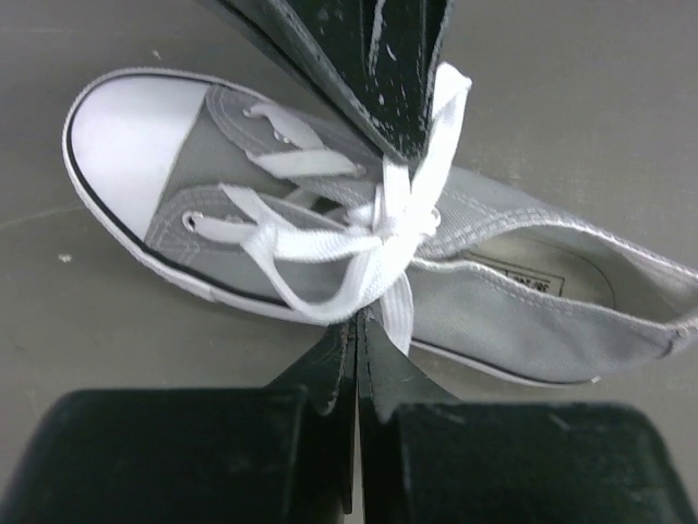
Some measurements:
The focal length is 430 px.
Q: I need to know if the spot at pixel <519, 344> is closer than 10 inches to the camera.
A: Yes
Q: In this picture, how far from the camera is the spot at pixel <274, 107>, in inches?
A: 6.4 inches
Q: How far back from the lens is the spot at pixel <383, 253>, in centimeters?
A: 12.9 centimeters
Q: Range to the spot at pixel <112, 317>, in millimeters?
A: 203 millimeters
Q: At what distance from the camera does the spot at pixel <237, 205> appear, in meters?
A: 0.161 meters
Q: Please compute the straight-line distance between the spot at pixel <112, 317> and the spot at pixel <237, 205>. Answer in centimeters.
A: 9.6 centimeters
